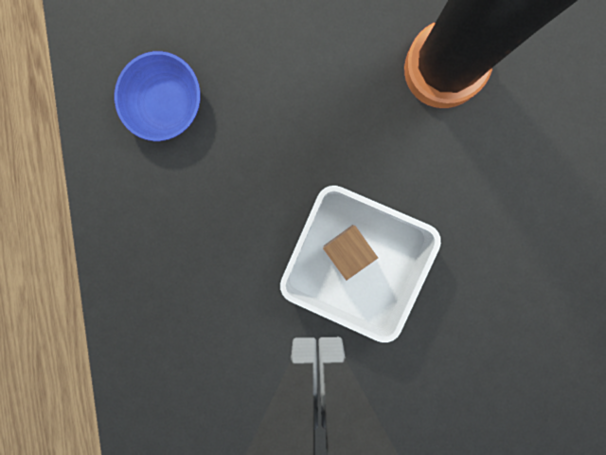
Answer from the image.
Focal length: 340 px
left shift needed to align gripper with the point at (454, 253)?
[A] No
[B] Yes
A
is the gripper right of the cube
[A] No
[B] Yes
A
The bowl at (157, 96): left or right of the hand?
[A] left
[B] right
A
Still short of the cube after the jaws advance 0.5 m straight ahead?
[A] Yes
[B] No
B
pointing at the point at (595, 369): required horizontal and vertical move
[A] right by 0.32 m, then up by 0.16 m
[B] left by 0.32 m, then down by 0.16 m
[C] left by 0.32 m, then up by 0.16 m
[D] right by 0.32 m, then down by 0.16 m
D
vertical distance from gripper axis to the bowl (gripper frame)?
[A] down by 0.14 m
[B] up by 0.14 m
B
